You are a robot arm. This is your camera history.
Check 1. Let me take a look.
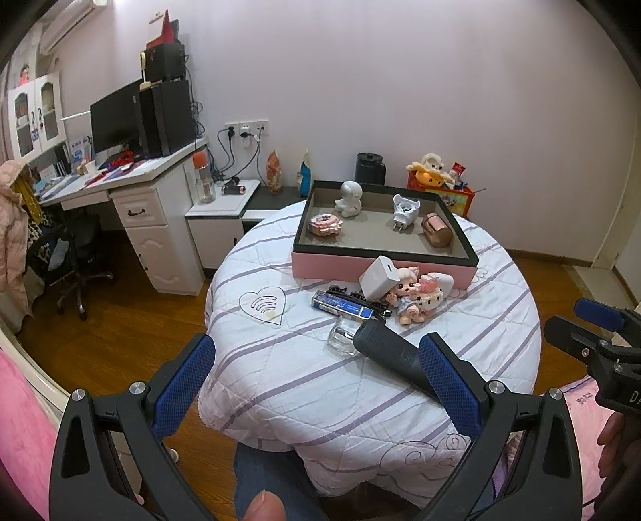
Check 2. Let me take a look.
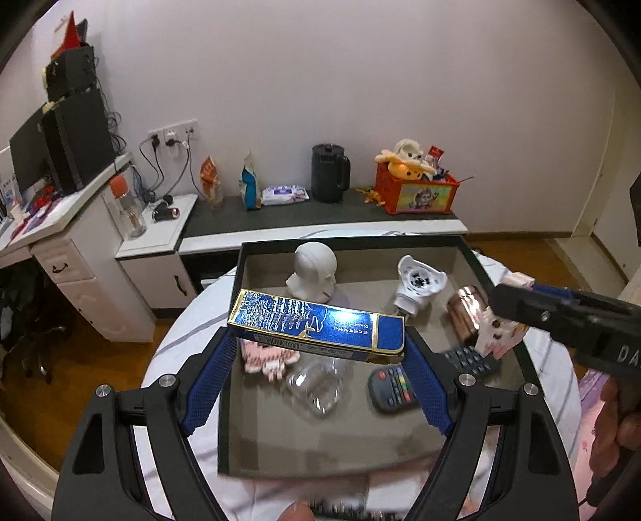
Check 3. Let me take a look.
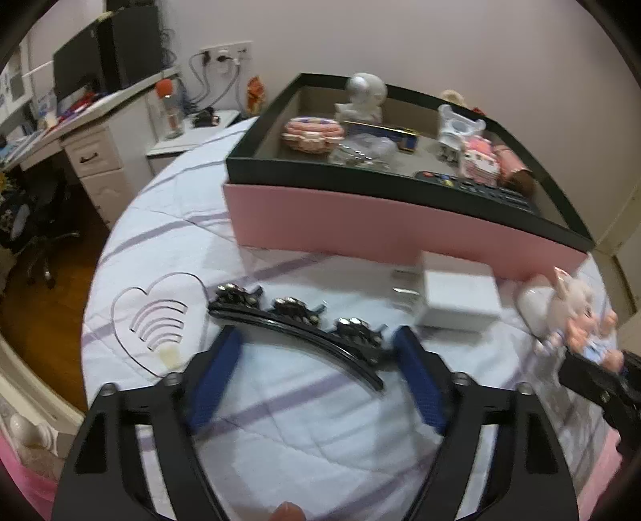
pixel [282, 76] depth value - 33.4 inches
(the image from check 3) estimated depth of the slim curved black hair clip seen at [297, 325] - 4.3 inches
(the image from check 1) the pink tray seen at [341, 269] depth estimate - 13.8 inches
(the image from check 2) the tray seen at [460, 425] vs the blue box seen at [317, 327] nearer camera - the tray
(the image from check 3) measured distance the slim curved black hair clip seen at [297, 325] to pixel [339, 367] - 1.1 inches
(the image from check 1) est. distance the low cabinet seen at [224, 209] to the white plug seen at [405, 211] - 35.2 inches
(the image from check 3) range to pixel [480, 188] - 7.1 inches
